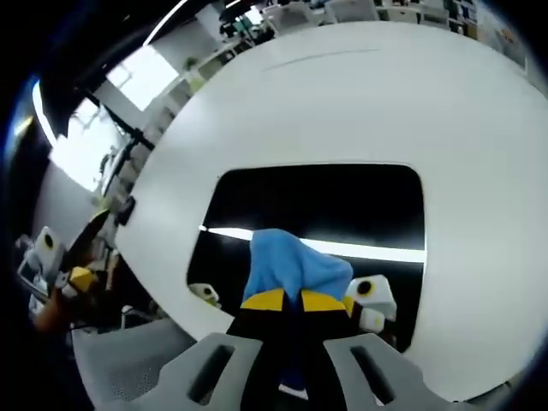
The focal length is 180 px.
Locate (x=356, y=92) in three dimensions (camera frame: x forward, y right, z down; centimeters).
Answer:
(20.6, 10.6, -16.9)

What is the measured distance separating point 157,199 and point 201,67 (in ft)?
13.41

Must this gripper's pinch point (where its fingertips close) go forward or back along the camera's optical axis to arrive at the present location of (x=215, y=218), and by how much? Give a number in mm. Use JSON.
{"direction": "forward", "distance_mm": 73}

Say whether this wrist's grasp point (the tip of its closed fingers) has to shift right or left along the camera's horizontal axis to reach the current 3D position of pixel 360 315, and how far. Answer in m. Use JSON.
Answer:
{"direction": "right", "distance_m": 0.040}

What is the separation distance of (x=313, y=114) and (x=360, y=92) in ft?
0.27

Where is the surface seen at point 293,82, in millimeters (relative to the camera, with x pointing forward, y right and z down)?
(288, 20, -245)

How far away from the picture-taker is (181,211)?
0.816 feet

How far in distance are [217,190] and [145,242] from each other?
0.22m

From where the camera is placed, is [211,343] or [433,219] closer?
[211,343]

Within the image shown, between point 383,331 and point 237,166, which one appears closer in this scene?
point 383,331

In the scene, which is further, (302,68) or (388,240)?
(302,68)

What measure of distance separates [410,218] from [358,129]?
116 mm

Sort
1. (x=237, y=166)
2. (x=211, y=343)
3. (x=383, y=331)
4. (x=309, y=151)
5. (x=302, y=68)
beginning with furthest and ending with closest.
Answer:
(x=302, y=68) > (x=237, y=166) > (x=309, y=151) > (x=383, y=331) > (x=211, y=343)

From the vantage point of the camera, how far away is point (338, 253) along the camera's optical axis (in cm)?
12.6

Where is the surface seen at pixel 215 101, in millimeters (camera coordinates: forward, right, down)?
(434, -198, -315)

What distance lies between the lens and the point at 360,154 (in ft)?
0.53

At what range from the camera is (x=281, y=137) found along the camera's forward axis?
22.1 cm

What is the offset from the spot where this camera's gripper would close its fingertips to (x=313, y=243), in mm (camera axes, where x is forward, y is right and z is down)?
(11, 13, -28)

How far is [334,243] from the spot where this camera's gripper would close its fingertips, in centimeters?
4.0

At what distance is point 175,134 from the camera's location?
0.48 metres

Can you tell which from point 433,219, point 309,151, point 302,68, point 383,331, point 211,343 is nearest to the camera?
point 211,343

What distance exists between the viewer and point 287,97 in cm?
26.6

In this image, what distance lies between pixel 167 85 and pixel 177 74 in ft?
1.50

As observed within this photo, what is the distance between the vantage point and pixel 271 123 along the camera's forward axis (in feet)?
0.81

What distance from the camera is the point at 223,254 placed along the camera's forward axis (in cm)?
17.3

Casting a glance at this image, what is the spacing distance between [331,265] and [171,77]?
224.75 inches

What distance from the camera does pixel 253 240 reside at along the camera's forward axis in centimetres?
13.1
